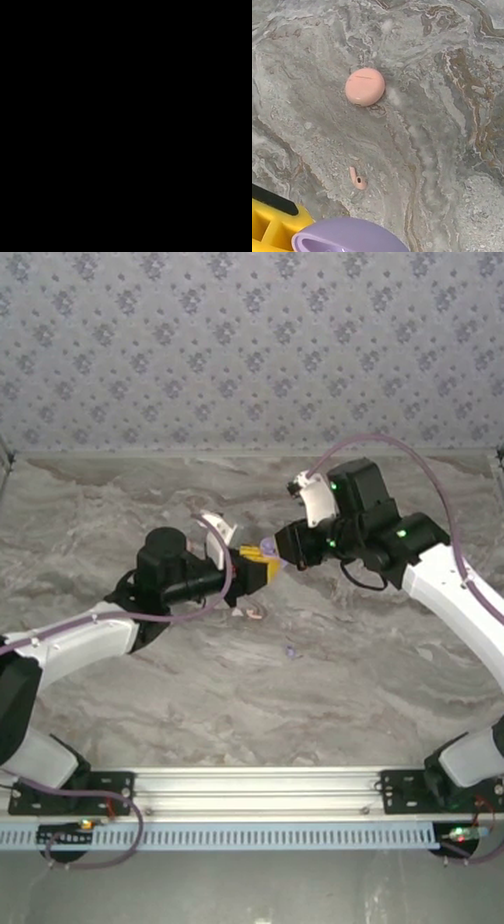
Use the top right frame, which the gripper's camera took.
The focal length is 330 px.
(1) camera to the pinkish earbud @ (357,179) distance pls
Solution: 36.7 cm.
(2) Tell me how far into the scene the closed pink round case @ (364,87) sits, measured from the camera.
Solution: 39.1 cm.
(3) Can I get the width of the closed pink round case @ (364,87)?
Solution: 4.9 cm.
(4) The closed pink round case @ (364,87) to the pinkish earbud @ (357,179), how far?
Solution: 11.3 cm.
